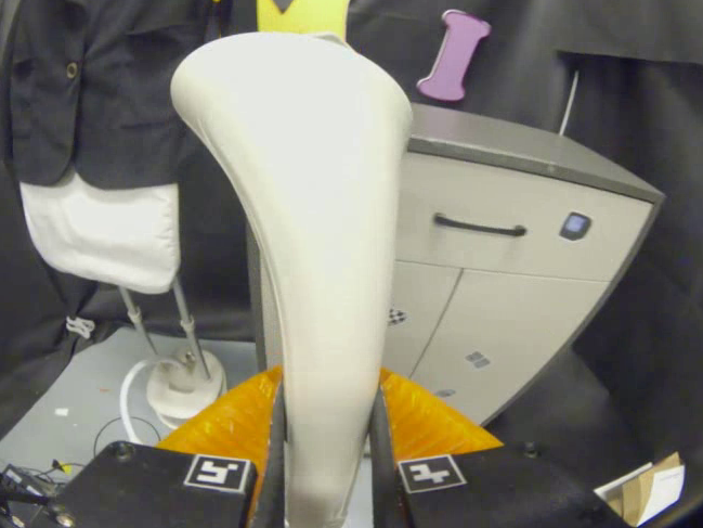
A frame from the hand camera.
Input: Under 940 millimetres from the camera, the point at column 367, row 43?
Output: yes
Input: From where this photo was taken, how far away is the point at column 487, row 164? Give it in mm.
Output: 334 millimetres
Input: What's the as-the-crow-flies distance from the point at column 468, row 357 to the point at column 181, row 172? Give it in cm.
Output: 53.8 centimetres
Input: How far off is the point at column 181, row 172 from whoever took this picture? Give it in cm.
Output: 40.3 centimetres
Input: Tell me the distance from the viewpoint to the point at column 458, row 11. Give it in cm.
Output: 61.5 centimetres
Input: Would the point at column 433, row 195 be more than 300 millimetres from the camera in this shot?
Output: yes
